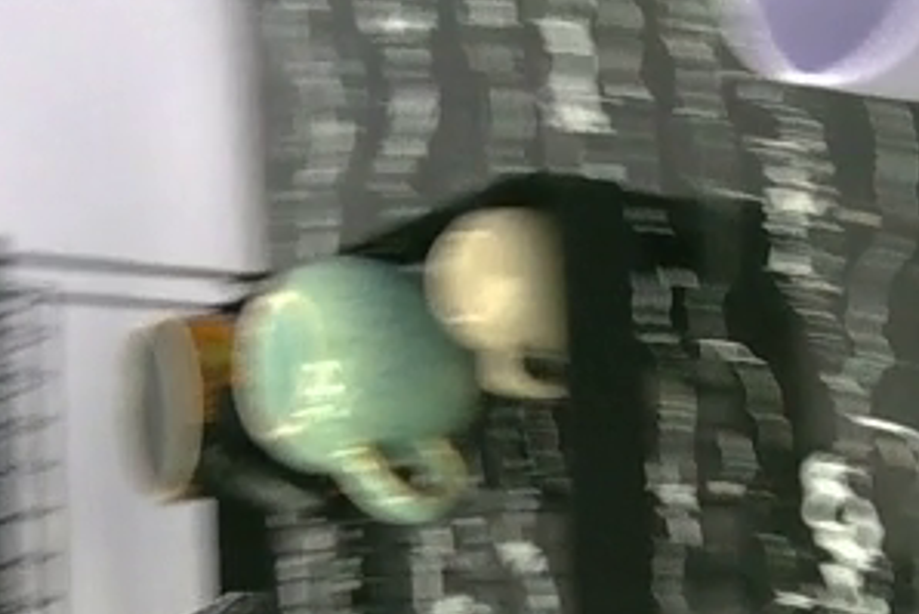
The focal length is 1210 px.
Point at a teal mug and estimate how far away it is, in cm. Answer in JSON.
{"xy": [353, 387], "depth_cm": 56.2}
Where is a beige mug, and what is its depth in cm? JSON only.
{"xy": [494, 294], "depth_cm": 49.9}
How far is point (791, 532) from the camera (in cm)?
47.8
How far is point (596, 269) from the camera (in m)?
0.494
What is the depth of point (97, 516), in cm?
86.7
